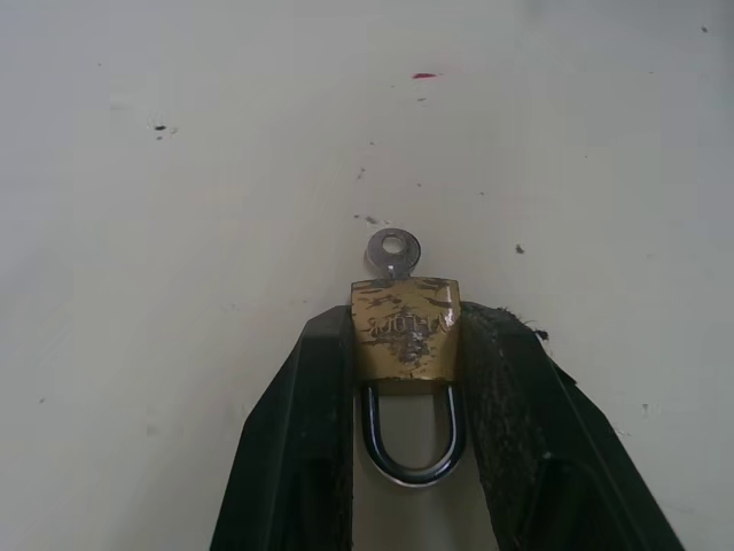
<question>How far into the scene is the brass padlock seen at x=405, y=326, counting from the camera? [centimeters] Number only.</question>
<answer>9.2</answer>
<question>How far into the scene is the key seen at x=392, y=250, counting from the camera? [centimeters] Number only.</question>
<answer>11.2</answer>
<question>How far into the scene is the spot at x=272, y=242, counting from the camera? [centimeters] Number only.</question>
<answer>11.5</answer>
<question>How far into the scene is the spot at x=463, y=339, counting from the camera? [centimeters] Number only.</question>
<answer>9.1</answer>
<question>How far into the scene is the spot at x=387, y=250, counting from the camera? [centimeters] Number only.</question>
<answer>11.1</answer>
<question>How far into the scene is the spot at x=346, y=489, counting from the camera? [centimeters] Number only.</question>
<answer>7.0</answer>
